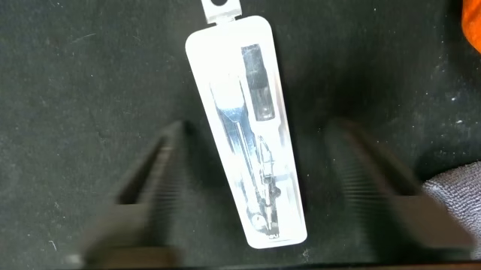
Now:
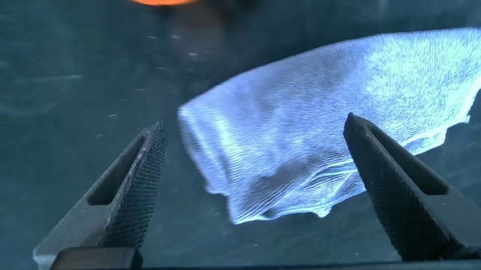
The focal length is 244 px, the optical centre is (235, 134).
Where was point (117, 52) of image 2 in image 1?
[391, 104]
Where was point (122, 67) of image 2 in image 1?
[386, 120]
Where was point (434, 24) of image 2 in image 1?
out of view
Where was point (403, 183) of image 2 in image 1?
on the gripper
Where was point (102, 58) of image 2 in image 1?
[371, 107]
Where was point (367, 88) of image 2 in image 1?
out of view
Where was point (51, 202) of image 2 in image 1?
[230, 228]
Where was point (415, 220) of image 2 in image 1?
on the gripper
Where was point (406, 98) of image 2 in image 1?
out of view
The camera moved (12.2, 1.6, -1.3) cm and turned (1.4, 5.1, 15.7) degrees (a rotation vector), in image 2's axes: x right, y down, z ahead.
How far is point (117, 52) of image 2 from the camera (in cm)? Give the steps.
Same point in image 1: (391, 104)
Lens distortion: small
Without the rotation = (391, 104) rotated by (-1.4, -5.1, -15.7) degrees = (349, 75)
Shift in x = 349 - 117 = 232 px
Pixels from centre = 349 - 235 = 114 px
Depth = (focal length * move right - pixels from centre * move ahead) / shift = (244 * 12.2 - 114 * (-1.3)) / 232 = (2976.8 - (-148.2)) / 232 = 3125 / 232 = 13.5 cm
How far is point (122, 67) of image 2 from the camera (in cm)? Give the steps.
Same point in image 1: (386, 120)
Lens distortion: small
Without the rotation = (386, 120) rotated by (-1.4, -5.1, -15.7) degrees = (349, 91)
Shift in x = 349 - 122 = 227 px
Pixels from centre = 349 - 235 = 114 px
Depth = (focal length * move right - pixels from centre * move ahead) / shift = (244 * 12.2 - 114 * (-1.3)) / 227 = (2976.8 - (-148.2)) / 227 = 3125 / 227 = 13.8 cm
